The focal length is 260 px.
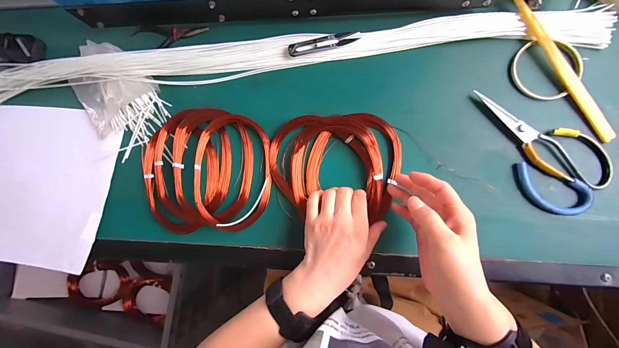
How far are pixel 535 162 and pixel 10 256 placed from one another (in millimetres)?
776

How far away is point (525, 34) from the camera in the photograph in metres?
0.356

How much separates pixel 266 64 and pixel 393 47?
0.607ft

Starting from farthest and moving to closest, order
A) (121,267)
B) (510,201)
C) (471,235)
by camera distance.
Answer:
(121,267), (510,201), (471,235)

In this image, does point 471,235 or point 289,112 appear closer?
point 471,235

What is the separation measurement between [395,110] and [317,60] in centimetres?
13.3

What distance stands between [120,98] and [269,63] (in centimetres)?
24.0

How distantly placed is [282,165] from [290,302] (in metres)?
0.178

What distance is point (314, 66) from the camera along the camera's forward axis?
0.386 m

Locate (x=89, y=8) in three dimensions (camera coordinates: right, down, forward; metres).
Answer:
(-0.326, -0.246, 0.392)

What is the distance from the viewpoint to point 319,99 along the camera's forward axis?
39.5cm

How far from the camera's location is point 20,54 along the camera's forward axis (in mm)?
450

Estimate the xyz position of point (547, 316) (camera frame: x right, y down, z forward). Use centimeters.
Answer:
(75.2, 45.1, 83.6)

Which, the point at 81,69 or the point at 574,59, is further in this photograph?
the point at 81,69

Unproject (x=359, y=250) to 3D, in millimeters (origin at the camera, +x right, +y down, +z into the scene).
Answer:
(58, 87, 303)

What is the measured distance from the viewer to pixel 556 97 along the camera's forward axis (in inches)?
13.61

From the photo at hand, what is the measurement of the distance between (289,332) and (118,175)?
1.152 feet

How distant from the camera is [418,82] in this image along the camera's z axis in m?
0.367

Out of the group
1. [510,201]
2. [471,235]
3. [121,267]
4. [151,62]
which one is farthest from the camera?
[121,267]

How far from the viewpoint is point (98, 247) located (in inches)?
29.33

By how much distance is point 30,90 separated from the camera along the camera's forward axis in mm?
447

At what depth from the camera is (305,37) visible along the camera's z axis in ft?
1.266

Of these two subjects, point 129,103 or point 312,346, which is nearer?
point 312,346
